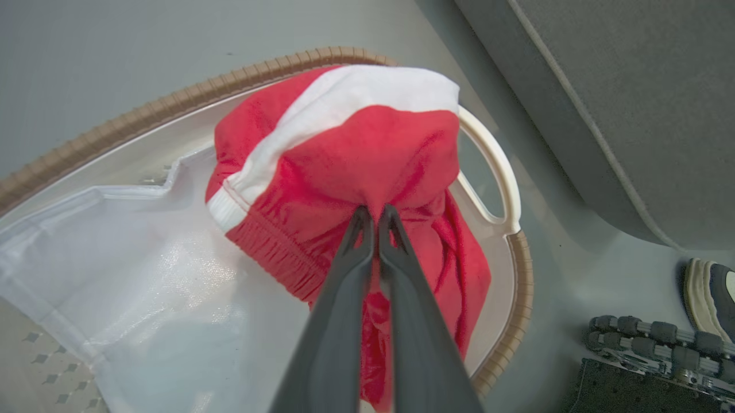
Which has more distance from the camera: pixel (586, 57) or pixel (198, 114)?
Pixel (586, 57) is the farther one.
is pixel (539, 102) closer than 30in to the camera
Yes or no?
Yes
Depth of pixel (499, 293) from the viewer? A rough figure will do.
Roughly 8in.
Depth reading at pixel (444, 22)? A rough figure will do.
17in, roughly.
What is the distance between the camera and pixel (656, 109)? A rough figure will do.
Somewhere near 10in.
